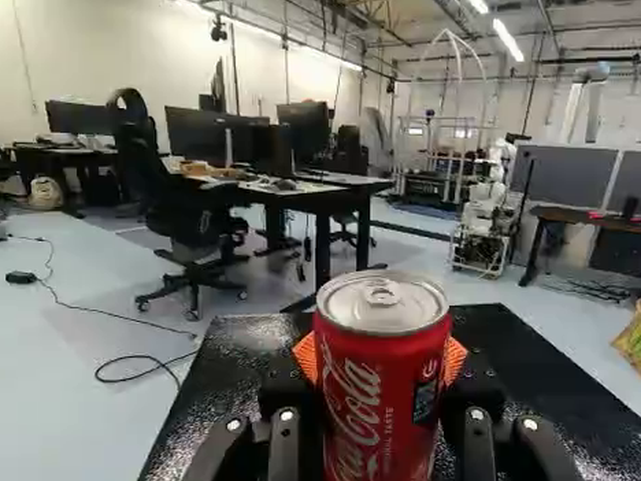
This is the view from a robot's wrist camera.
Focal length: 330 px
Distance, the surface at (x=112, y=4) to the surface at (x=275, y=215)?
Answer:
Around 3.99 meters, point to point.
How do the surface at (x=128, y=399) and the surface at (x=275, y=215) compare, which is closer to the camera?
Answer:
The surface at (x=128, y=399) is nearer.
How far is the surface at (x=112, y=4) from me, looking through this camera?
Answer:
Close to 5.22 meters.
